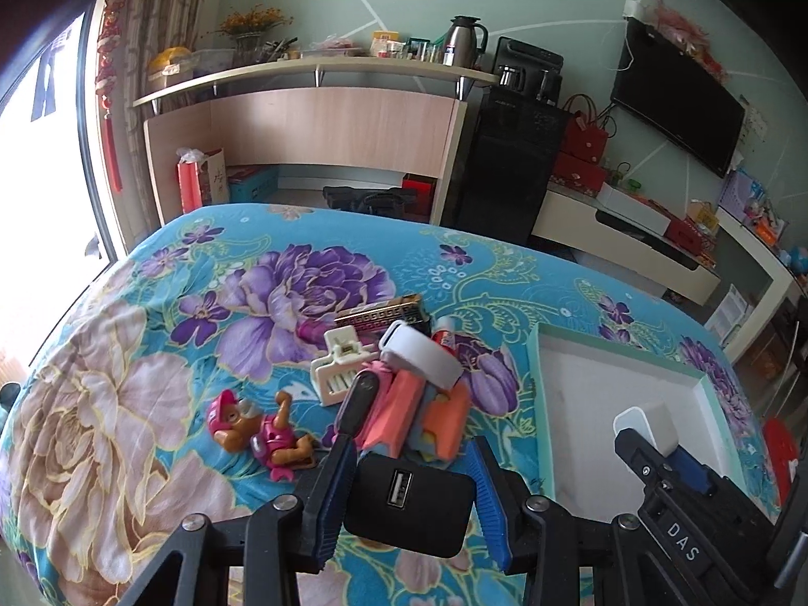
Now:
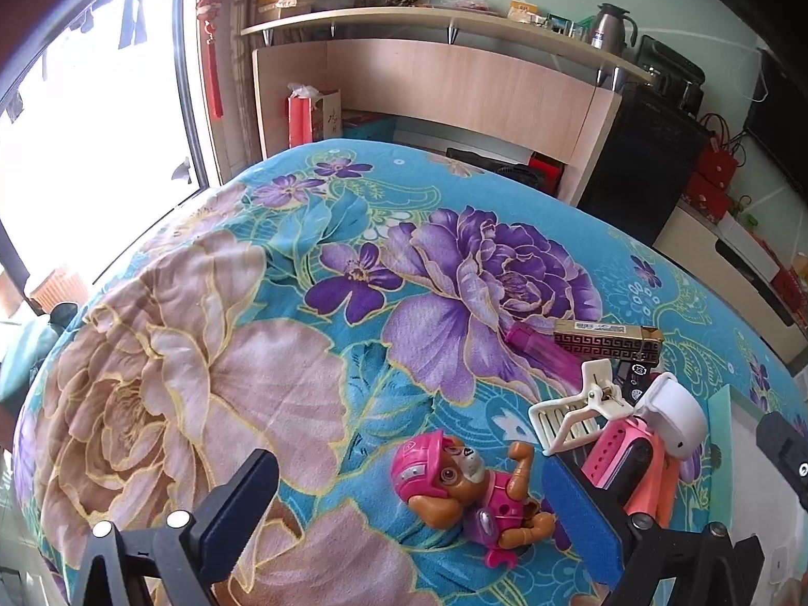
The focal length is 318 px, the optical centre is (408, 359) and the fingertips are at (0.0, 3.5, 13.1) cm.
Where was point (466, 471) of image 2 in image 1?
[241, 411]
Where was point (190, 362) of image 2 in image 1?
[105, 390]
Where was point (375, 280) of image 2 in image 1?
[212, 315]
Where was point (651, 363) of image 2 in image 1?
[416, 323]
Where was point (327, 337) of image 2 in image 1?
[183, 358]
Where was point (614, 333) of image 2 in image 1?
[379, 308]
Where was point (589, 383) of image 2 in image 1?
[332, 344]
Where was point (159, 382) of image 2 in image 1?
[88, 406]
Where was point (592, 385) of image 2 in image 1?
[334, 345]
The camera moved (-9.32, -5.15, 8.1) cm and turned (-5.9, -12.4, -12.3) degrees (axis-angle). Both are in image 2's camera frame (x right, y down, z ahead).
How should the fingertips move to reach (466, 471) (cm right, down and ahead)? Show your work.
In image 1: (241, 411)
Lens distortion: too large to triangulate
Depth by eye ≈ 12.4 cm
Right of the camera ≈ 2.4 cm
Down from the camera ≈ 4.7 cm
Offset = (right, down, depth) − fingertips = (2.4, 4.7, 12.4) − (0.0, 3.5, 13.1) = (2.4, 1.2, -0.7) cm
Between the fingers? maybe
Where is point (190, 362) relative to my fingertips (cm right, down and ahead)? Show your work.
In image 1: (105, 390)
Lens distortion: too large to triangulate
Depth by eye ≈ 16.5 cm
Right of the camera ≈ -13.6 cm
Down from the camera ≈ 0.2 cm
Offset = (right, down, depth) − fingertips = (-13.6, 0.2, 16.5) − (0.0, 3.5, 13.1) = (-13.6, -3.3, 3.4) cm
Between the fingers? no
